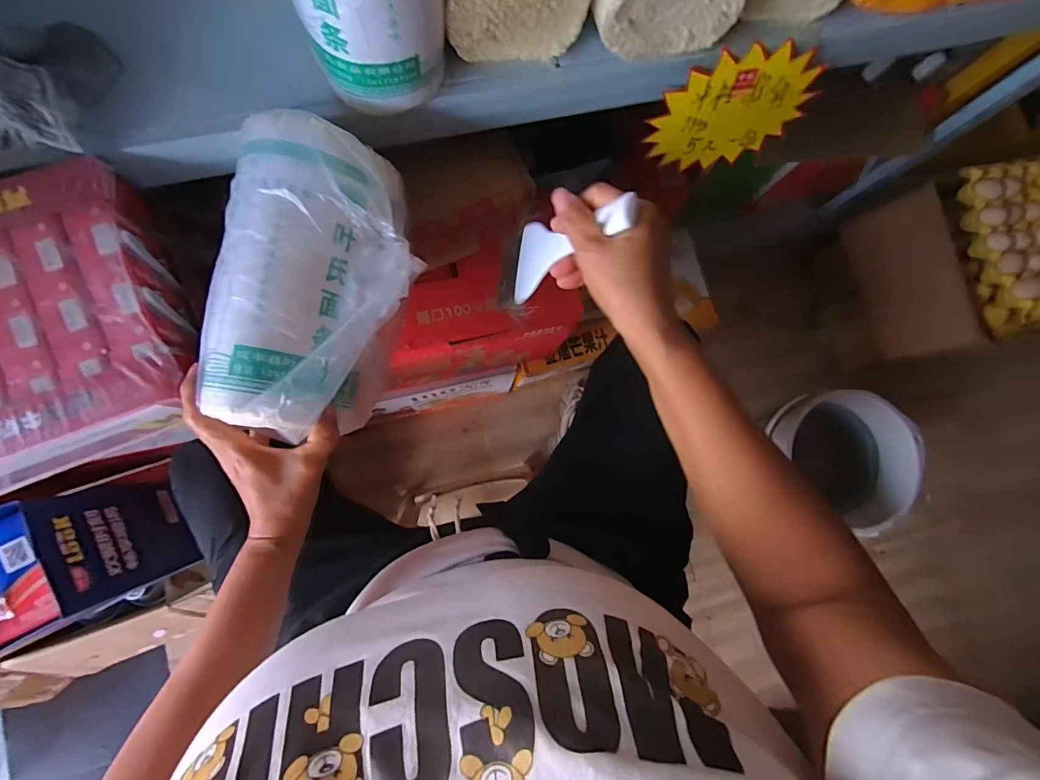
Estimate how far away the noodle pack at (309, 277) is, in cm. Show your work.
Endpoints: (345, 130), (283, 441)
Real size ≈ 26.4 cm
Size in pixels = √((345 − 283)² + (441 − 130)²) = 317 px
Focal length ≈ 450 px
Distance = focal length × real size ÷ size in pixels = 450 × 26.4 ÷ 317 = 37.5 cm
